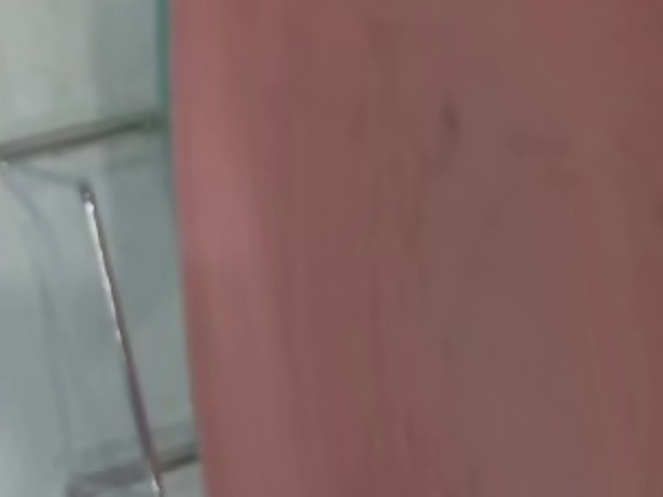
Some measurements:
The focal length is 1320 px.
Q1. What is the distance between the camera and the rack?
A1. 0.35m.

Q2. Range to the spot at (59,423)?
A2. 0.34m.

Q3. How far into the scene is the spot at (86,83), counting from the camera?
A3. 0.35m.

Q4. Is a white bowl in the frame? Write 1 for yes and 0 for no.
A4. 0

